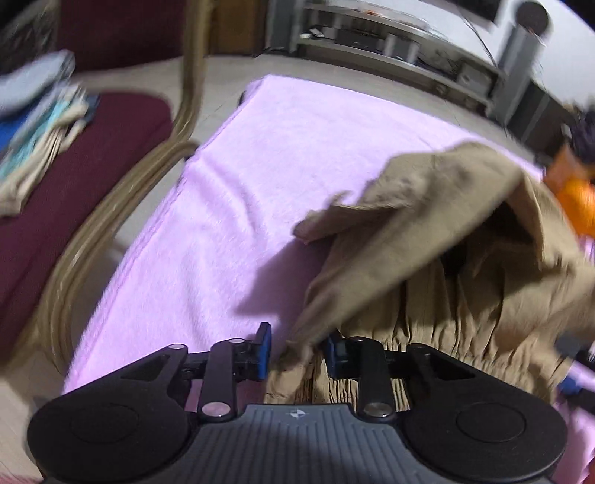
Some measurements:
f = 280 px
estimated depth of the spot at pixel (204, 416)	6 centimeters
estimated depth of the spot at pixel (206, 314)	18 centimeters
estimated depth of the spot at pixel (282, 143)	30 centimeters
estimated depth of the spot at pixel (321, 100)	39 centimeters
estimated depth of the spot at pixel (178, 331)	17 centimeters
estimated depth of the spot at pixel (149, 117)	25 centimeters
